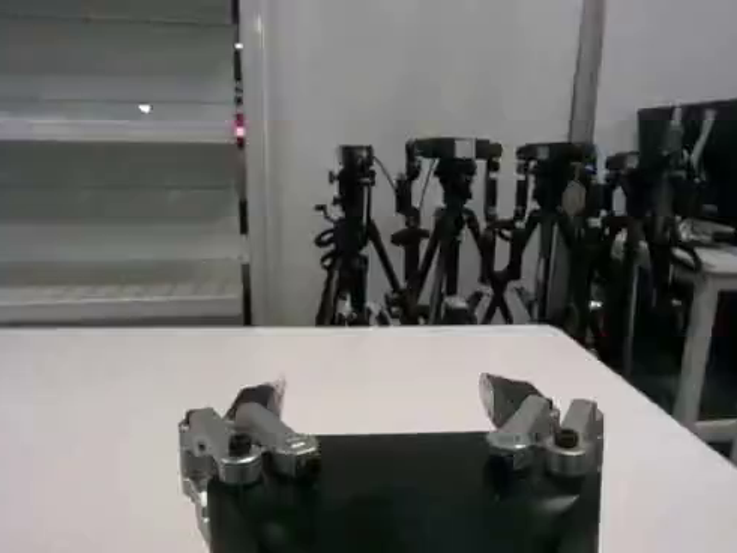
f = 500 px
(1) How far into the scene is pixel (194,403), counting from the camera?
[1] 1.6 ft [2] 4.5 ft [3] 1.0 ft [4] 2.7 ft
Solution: [1] 1.6 ft
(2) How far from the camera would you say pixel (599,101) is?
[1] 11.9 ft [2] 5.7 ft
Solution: [2] 5.7 ft
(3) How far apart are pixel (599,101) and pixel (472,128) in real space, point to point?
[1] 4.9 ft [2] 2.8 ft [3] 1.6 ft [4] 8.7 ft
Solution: [3] 1.6 ft
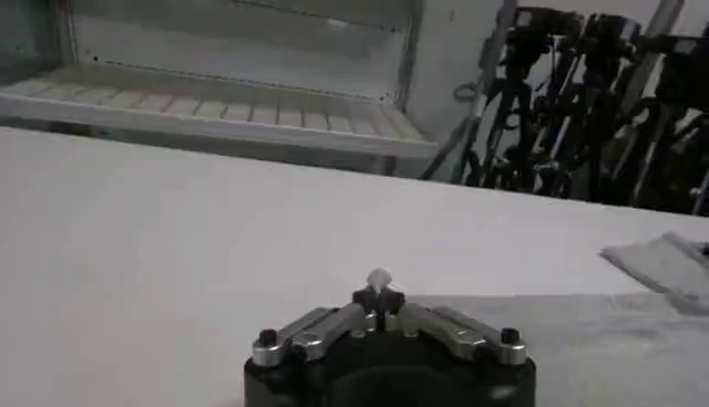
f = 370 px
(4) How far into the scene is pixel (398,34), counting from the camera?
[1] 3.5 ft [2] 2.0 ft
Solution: [1] 3.5 ft
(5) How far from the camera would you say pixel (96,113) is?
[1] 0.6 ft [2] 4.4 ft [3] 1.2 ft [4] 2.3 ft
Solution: [4] 2.3 ft
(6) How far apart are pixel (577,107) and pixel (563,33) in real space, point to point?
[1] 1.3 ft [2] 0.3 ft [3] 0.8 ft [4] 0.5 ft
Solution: [3] 0.8 ft
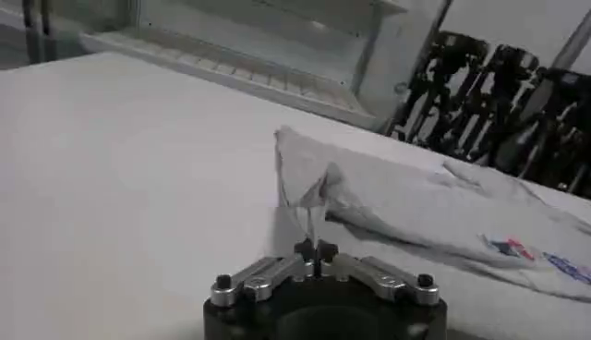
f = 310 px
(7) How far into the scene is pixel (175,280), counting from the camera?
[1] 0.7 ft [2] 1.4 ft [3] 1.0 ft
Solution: [1] 0.7 ft
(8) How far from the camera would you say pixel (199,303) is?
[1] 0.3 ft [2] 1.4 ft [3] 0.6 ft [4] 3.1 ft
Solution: [3] 0.6 ft
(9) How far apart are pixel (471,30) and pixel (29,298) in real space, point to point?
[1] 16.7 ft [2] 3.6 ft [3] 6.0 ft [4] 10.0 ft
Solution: [3] 6.0 ft
